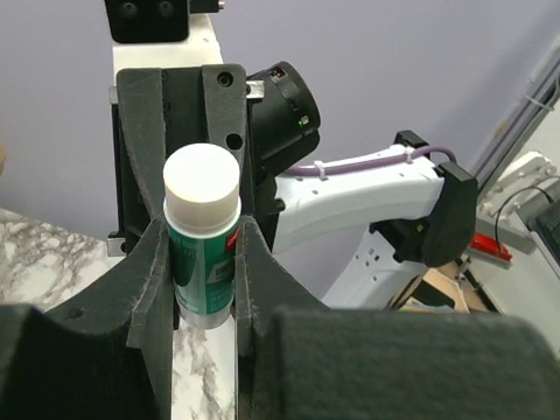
Q1. 40 millimetres of clearance, enough for the small white cap?
A1. Yes

